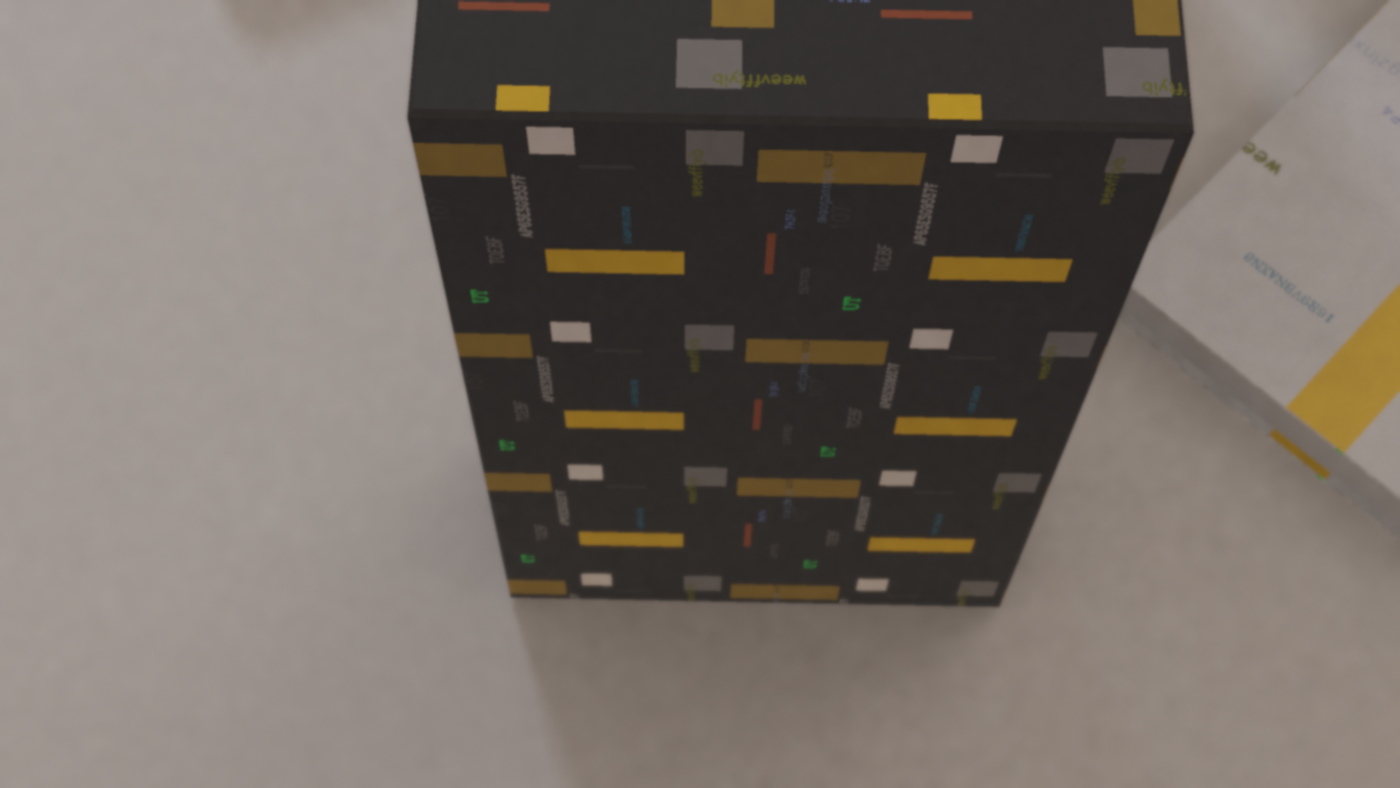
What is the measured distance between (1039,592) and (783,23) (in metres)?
0.18

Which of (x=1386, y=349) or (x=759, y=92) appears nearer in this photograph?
(x=759, y=92)

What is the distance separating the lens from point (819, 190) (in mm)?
268

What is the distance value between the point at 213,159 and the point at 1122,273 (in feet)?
0.76

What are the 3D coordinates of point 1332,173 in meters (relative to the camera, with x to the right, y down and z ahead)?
(0.130, -0.045, 0.436)

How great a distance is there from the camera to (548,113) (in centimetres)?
25.4

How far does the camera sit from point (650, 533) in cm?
37.7

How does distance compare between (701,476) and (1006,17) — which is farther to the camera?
(701,476)

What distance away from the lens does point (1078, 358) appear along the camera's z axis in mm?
310

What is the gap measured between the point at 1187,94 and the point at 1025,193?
2.4 centimetres

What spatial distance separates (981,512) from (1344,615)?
0.299 ft

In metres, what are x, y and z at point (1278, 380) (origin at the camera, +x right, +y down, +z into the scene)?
(0.113, -0.003, 0.416)

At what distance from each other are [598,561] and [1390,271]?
170mm

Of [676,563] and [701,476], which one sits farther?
[676,563]

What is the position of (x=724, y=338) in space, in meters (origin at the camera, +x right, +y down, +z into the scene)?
(0.004, -0.008, 0.307)

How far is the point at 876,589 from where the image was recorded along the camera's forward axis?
0.40m

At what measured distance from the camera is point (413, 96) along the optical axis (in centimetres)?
25.5

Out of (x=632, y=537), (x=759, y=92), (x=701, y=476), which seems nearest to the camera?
(x=759, y=92)

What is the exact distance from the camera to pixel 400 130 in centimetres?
45.5

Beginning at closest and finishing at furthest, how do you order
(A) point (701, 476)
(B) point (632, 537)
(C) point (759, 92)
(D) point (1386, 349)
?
(C) point (759, 92) → (A) point (701, 476) → (B) point (632, 537) → (D) point (1386, 349)

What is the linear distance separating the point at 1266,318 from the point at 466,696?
17.3 cm

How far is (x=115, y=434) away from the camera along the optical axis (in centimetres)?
42.4

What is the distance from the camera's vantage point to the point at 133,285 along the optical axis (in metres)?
0.44
